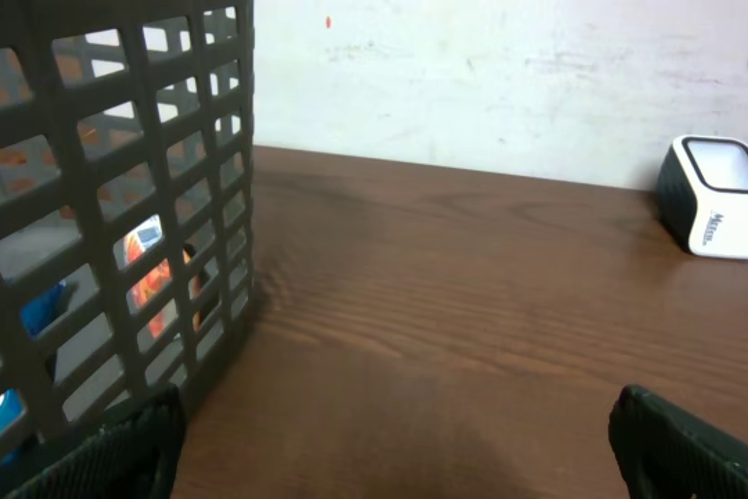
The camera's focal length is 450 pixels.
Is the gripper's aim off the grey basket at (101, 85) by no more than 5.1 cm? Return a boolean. False
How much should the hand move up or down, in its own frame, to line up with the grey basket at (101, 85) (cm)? up by 5.7
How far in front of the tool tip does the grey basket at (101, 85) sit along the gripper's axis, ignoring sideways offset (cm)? 7.9
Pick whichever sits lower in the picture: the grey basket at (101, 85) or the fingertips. The fingertips
